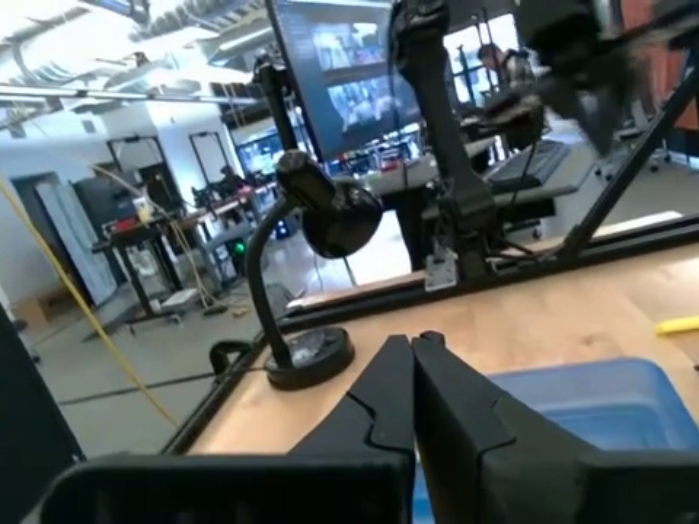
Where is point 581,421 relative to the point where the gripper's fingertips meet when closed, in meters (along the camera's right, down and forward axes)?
(0.181, 0.112, 0.276)

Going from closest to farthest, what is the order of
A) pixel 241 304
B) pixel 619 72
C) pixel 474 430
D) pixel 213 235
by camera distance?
pixel 474 430, pixel 619 72, pixel 241 304, pixel 213 235

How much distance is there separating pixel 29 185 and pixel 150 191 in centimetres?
142.8

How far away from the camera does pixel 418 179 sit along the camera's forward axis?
1121 mm

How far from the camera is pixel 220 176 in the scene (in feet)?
16.480

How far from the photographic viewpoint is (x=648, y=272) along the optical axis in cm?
60.3

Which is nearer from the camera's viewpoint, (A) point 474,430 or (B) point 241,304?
(A) point 474,430

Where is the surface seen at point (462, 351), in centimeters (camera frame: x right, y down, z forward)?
(13.7, 10.9, 57.0)

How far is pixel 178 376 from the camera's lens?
2975 millimetres

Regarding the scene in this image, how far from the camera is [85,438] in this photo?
2.545 meters

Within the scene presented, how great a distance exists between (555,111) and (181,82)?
5.216 metres

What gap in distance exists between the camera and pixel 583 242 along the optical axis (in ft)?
2.250

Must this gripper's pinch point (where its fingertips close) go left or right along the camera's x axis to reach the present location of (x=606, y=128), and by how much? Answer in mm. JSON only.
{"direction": "right", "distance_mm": 194}

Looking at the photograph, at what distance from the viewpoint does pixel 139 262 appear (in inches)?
173.26

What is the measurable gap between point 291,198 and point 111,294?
4841mm

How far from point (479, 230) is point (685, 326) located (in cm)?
32.0

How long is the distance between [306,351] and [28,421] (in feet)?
6.921

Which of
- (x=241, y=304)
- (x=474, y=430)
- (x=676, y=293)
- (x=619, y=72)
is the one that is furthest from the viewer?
(x=241, y=304)

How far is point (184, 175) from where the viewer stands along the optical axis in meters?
5.084

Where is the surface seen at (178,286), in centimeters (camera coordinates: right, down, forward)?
(-153.9, 21.7, 427.5)

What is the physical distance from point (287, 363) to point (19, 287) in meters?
5.298

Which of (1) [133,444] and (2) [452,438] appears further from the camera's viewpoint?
(1) [133,444]

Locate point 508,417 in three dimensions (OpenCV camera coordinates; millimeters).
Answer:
(23, 22, 67)

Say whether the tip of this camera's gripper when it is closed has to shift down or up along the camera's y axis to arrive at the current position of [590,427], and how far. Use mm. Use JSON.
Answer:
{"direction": "down", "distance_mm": 114}

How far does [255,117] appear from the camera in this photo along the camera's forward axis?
4.962 meters

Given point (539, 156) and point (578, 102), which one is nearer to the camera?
point (578, 102)

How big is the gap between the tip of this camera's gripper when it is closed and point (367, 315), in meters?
0.669
